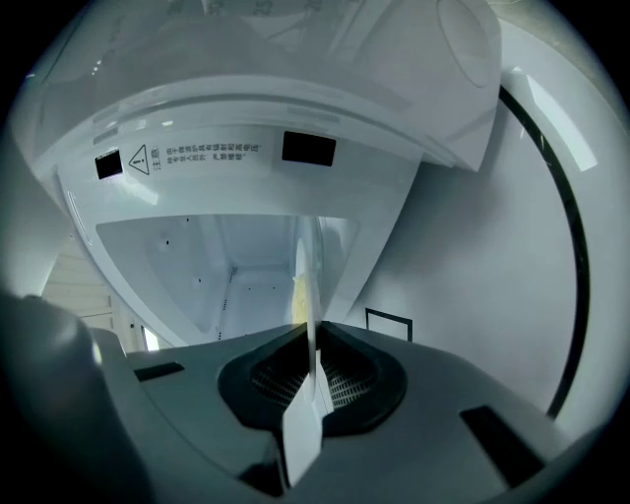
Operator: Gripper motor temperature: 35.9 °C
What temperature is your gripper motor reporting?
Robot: My gripper motor is reporting 35.9 °C.
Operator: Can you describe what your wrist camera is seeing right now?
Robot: I see a white microwave with its door open, viewed through a wide fisheye lens with dark corners. A label with a warning triangle and Chinese text is on its front, above the opening. My gripper is at the bottom of the view, with a thin white object standing upright in front of it and something pale yellow beside it.
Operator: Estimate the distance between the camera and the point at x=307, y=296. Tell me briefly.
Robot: Close to 10.6cm.
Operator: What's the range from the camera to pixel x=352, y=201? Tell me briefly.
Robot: Maybe 7.6cm.
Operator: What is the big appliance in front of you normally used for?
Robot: Heating food
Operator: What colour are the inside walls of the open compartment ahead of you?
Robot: White or pale grey
